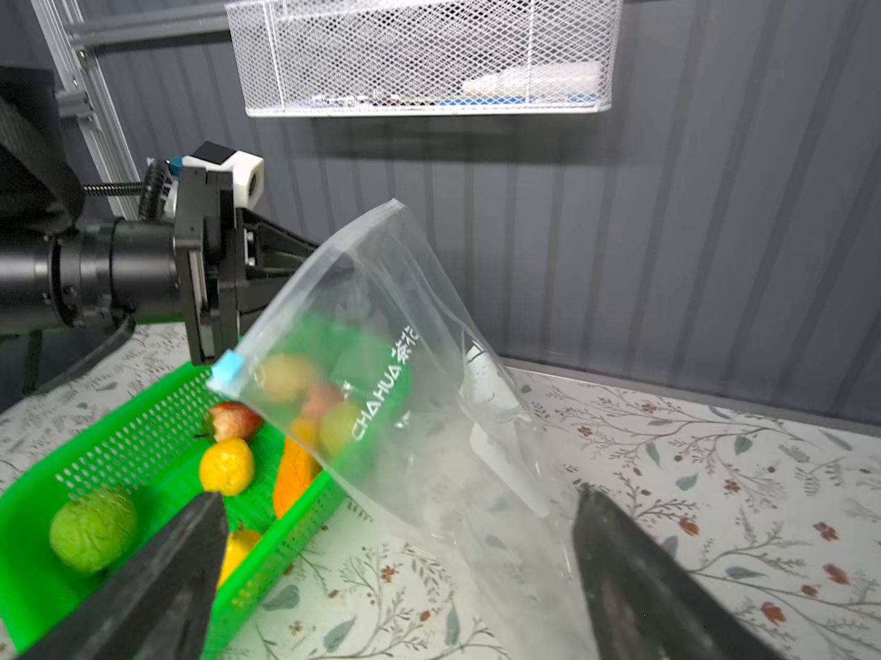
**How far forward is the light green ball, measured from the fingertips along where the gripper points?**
Approximately 0.187 m.

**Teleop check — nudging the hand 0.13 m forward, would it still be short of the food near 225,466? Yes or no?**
Yes.

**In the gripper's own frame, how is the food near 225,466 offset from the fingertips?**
Left by 0.183 m / down by 0.284 m / forward by 0.255 m.

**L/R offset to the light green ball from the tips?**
Left by 0.280 m.

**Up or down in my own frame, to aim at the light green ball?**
Down.

